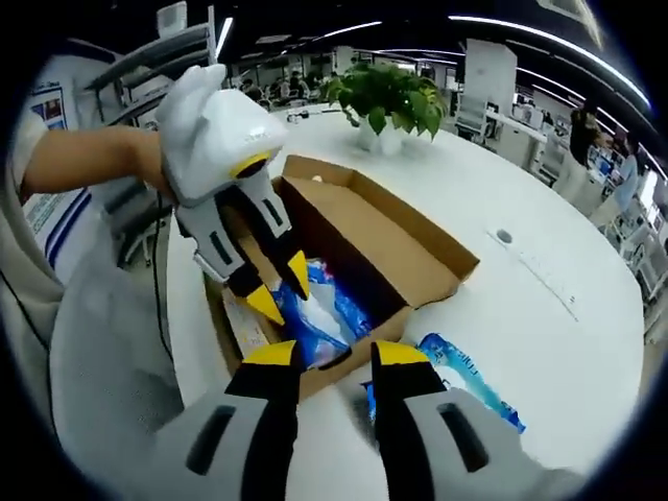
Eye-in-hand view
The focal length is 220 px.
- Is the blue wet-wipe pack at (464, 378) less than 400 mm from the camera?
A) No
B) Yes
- B)
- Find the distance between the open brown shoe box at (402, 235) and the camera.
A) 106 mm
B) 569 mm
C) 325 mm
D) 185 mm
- C)
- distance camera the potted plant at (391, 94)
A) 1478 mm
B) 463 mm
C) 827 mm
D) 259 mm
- B)
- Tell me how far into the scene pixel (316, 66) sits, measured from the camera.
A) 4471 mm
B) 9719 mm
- A)
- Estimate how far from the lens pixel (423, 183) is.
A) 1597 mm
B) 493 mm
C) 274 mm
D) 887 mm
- B)
